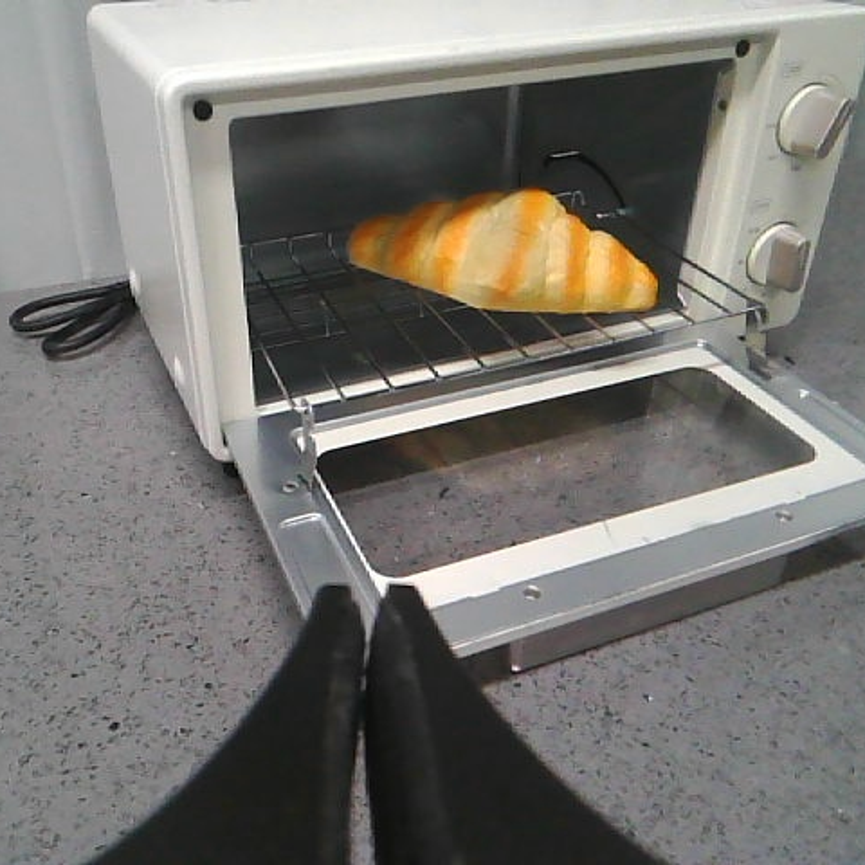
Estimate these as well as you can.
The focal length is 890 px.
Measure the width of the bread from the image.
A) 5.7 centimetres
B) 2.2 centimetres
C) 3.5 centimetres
A) 5.7 centimetres

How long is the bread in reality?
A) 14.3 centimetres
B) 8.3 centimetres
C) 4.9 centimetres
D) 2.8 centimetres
A) 14.3 centimetres

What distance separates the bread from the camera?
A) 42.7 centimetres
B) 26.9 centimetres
A) 42.7 centimetres

